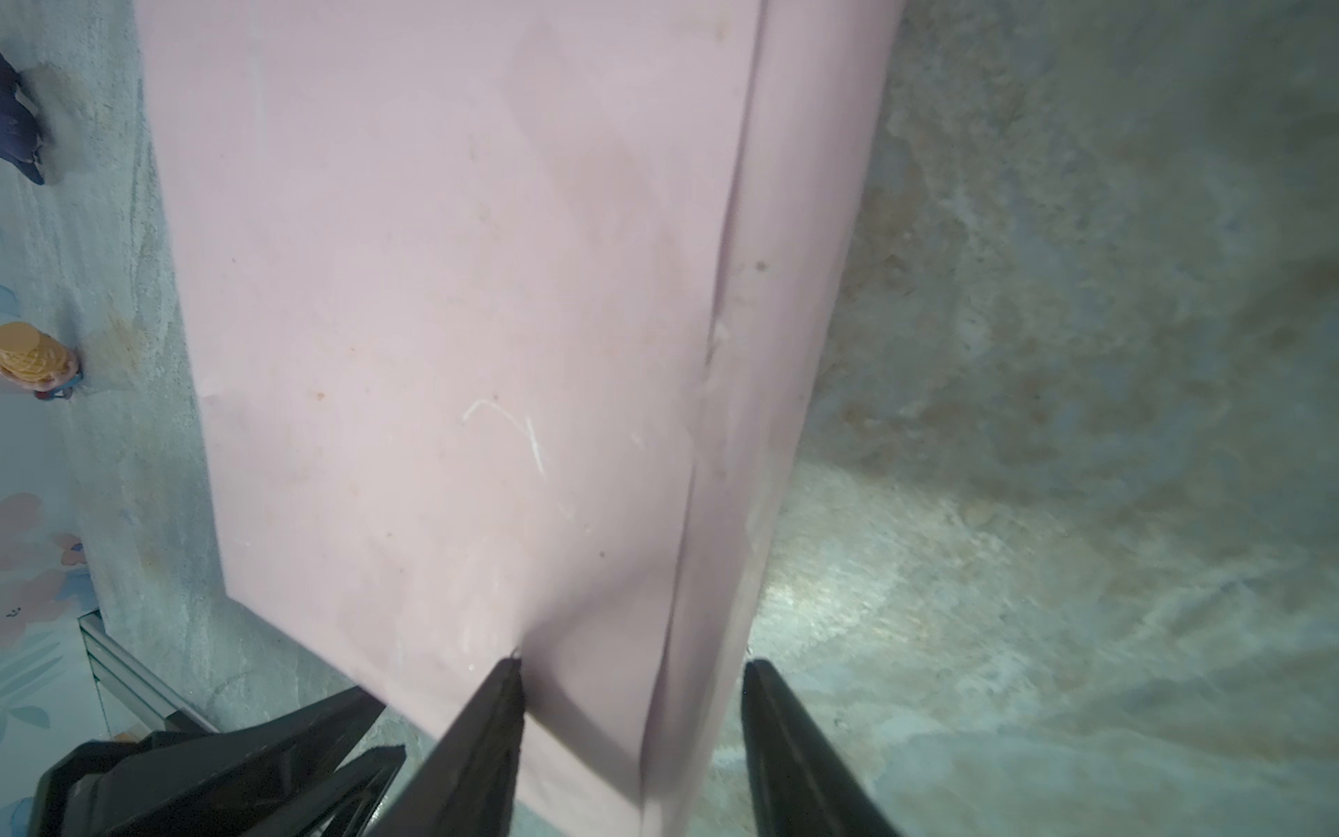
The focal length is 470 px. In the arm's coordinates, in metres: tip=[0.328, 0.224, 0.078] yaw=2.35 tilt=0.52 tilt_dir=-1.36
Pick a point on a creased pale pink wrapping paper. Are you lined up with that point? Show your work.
Creased pale pink wrapping paper: pixel (504, 341)
Going straight down, the gripper lands at: (643, 686)
Gap right in the image ≈ -0.020 m
Gap up in the image ≈ 0.065 m
Image right, in the arm's axes = (cos(yaw), sin(yaw)) = (cos(2.35), sin(2.35)) = (-0.703, 0.711)
Image up, in the arm's axes = (-sin(yaw), cos(yaw)) = (-0.711, -0.703)
Move = gap right × image right + gap up × image up = -0.020 × (-0.703, 0.711) + 0.065 × (-0.711, -0.703) = (-0.032, -0.060) m
Goal = tip + move = (0.328, 0.224) + (-0.032, -0.060) = (0.296, 0.164) m
Distance to move = √((-0.032)² + (-0.060)²) = 0.068 m
Lined up (within 0.02 m)? 0.068 ≥ 0.02, so no
